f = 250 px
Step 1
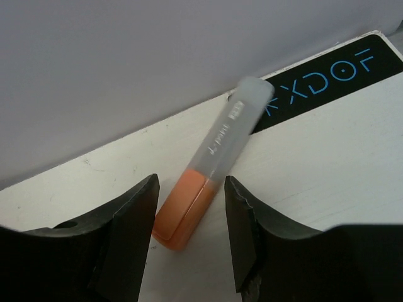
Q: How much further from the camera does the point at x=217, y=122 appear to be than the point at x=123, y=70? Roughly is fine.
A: 3 cm
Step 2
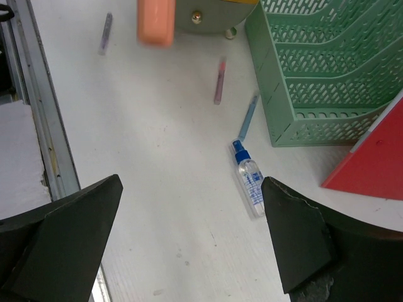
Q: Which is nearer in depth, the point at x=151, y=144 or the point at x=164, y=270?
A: the point at x=164, y=270
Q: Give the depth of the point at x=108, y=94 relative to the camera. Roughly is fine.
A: 45 cm
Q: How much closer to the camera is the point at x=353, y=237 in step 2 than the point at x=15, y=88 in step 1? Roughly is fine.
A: 6 cm
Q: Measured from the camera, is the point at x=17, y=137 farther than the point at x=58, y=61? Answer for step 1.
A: yes
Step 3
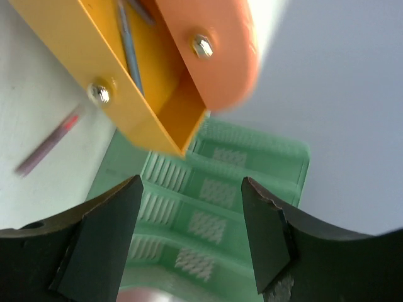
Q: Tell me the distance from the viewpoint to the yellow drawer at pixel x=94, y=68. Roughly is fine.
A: 22 cm
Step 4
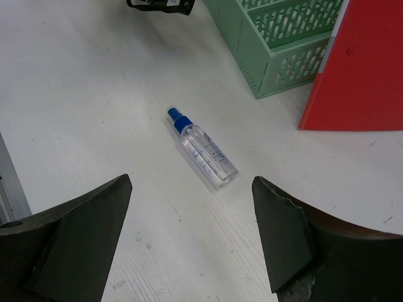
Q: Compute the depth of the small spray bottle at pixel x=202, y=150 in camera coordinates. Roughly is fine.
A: 33 cm
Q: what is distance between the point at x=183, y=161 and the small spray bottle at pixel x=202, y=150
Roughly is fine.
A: 3 cm
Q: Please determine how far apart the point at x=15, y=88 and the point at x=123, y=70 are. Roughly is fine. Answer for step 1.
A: 5 cm
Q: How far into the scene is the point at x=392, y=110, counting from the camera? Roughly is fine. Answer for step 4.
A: 32 cm
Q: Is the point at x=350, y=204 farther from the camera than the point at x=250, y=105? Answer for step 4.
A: no
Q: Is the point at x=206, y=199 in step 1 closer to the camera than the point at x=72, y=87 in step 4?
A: yes
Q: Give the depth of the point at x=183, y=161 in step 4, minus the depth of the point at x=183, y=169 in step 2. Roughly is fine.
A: -7 cm
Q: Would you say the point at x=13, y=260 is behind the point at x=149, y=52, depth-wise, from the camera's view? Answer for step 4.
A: no
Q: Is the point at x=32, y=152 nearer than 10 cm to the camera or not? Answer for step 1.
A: no
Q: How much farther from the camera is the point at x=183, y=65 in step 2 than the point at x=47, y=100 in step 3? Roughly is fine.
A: 18 cm
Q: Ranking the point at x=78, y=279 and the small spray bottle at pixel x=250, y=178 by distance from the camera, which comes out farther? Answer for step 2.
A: the small spray bottle at pixel x=250, y=178
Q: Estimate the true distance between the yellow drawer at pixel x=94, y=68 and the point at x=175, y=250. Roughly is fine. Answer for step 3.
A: 44 cm
